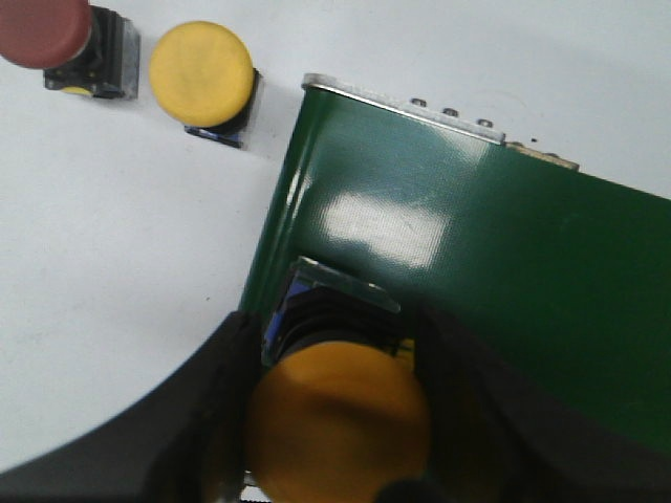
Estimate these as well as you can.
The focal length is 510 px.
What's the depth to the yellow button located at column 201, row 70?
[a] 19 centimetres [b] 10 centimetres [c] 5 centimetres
a
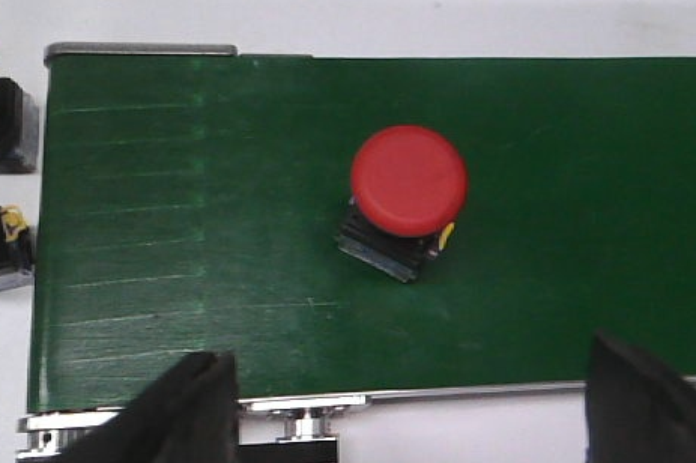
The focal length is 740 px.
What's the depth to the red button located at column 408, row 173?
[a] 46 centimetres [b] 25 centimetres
b
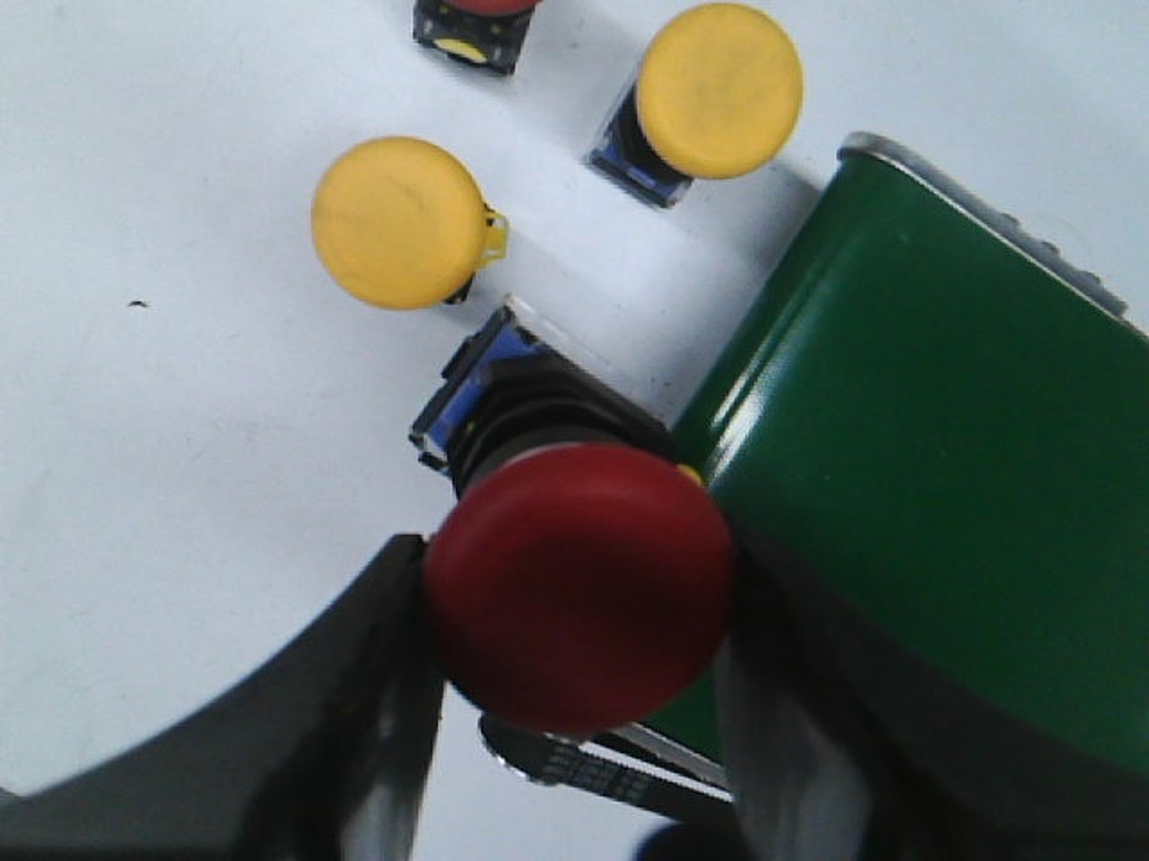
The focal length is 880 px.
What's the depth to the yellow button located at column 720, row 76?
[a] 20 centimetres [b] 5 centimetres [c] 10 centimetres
a
